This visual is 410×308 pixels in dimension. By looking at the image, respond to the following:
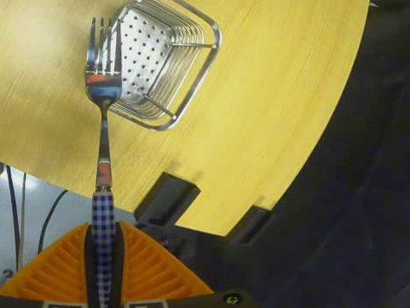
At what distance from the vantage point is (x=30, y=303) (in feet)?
0.202

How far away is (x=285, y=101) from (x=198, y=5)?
0.196 m

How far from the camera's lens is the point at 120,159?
32.2 cm

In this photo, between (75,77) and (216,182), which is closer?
(75,77)

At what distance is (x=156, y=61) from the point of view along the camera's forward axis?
28.4 centimetres

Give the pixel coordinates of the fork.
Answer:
(104, 69)

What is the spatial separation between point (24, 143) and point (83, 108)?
8.1 centimetres

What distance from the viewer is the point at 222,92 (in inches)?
13.46

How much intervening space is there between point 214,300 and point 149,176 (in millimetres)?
284

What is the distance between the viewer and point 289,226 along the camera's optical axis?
2.768ft

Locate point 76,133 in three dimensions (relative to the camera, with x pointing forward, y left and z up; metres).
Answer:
(0.283, 0.137, 0.024)

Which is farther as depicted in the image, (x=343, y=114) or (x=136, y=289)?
(x=343, y=114)

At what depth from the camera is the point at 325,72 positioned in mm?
407

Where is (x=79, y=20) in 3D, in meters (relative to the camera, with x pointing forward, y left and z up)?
(0.232, 0.117, 0.152)

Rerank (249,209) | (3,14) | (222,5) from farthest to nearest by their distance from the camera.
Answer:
1. (249,209)
2. (222,5)
3. (3,14)

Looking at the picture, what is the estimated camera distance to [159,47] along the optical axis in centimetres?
27.7

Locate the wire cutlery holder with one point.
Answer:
[167,55]

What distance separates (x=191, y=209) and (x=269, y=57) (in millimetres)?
259

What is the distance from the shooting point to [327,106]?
440 millimetres
